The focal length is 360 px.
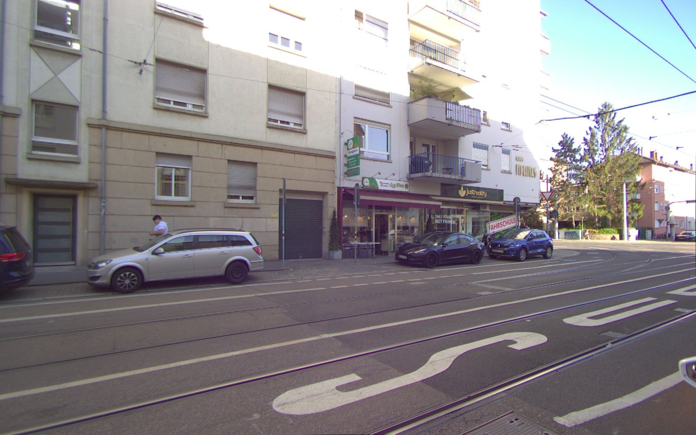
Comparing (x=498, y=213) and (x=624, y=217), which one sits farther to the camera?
(x=624, y=217)

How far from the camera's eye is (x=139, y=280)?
32.4ft

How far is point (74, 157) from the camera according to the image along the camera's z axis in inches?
444

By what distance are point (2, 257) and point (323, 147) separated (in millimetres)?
11434

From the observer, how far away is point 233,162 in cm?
1430

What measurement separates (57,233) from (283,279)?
297 inches

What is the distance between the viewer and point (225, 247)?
398 inches

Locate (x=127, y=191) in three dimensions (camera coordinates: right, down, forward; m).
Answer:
(-7.58, -0.94, 12.12)

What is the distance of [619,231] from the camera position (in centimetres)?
5253

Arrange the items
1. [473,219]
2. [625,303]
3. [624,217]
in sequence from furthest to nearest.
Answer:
[624,217]
[473,219]
[625,303]

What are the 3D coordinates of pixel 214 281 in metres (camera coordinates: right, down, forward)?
(-3.83, 1.67, 10.05)

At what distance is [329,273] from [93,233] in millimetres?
7767

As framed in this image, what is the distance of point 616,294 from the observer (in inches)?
315

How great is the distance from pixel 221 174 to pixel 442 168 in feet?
45.1

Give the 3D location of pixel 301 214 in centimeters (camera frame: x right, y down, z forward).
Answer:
(-222, -27, 1610)

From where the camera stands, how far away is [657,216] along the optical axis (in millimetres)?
51523

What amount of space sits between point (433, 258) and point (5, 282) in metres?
13.0

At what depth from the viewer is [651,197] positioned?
58.3m

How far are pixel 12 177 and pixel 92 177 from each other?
6.14 ft

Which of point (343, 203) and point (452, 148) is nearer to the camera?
point (343, 203)

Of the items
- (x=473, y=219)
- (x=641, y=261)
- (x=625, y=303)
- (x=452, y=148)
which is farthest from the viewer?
(x=473, y=219)

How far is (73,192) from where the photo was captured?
11664mm

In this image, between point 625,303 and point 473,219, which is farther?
point 473,219
